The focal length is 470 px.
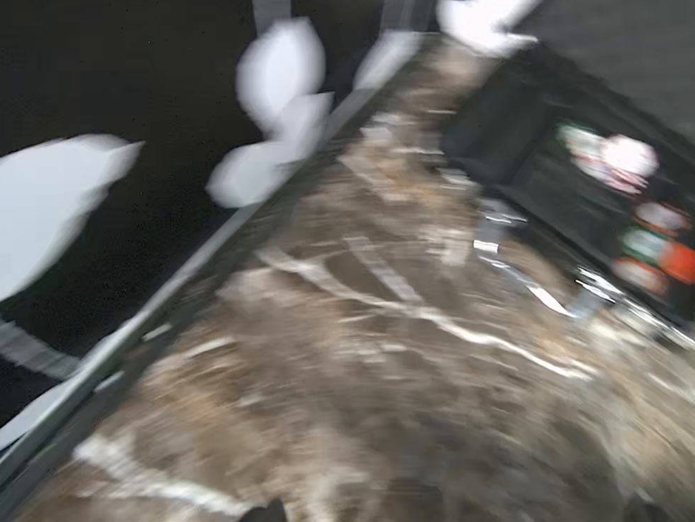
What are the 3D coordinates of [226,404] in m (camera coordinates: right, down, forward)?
(-0.076, 0.090, 0.345)

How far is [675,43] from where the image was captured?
40.7 centimetres

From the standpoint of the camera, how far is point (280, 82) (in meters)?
0.416

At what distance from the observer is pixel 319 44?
434 mm

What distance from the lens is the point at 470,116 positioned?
0.465 meters

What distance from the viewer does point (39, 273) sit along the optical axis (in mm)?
320

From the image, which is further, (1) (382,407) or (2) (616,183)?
(2) (616,183)

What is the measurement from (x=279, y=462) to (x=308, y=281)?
0.126 metres

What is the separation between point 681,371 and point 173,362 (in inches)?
16.20

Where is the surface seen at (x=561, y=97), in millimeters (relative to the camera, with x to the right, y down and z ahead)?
(242, -174, 497)

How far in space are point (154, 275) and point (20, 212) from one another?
0.127m

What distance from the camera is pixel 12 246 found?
29.6 centimetres

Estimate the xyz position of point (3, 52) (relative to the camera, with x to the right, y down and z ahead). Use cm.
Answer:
(-14.3, -8.4, 24.2)

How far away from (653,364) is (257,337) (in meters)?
0.333

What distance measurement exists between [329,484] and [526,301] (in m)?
0.210

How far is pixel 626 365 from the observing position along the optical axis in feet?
1.223

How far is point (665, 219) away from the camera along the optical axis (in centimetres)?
42.7

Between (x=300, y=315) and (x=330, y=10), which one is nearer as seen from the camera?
(x=300, y=315)

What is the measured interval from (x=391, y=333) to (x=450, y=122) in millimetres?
206

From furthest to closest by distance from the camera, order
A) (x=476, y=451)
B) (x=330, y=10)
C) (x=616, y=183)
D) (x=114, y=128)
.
(x=616, y=183) → (x=330, y=10) → (x=476, y=451) → (x=114, y=128)

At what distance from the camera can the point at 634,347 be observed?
0.381m

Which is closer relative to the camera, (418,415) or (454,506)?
(454,506)

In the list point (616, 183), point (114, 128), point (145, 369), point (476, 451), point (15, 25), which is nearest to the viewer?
point (15, 25)
